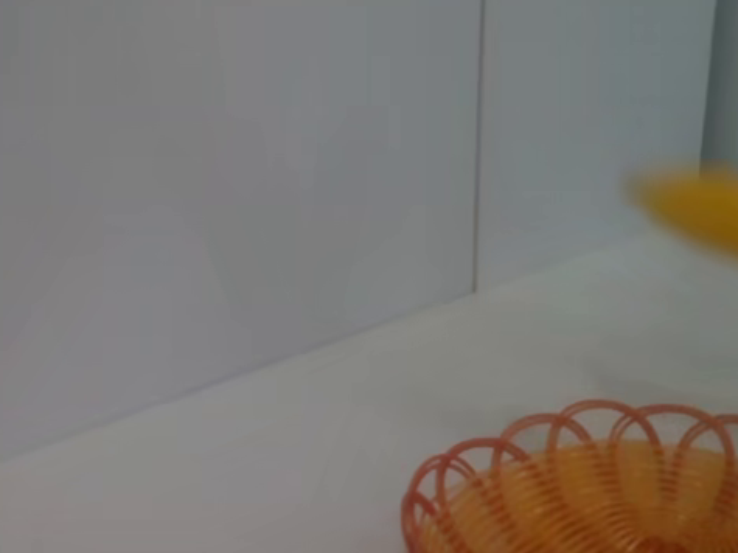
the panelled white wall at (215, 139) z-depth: 0.526 metres
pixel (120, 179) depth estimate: 0.489 metres
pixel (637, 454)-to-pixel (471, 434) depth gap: 0.096 metres
